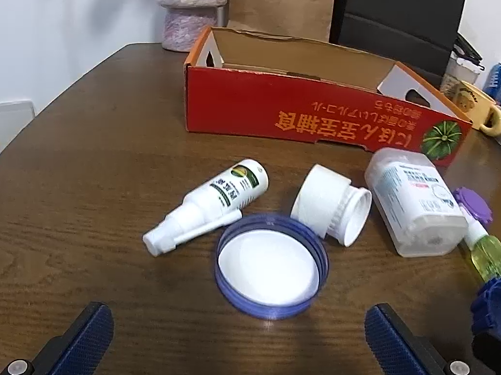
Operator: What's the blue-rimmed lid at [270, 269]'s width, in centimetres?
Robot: Approximately 6.8 centimetres.
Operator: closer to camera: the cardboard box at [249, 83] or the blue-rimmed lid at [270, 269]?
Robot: The blue-rimmed lid.
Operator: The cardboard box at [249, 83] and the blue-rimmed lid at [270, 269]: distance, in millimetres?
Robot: Approximately 161 millimetres.
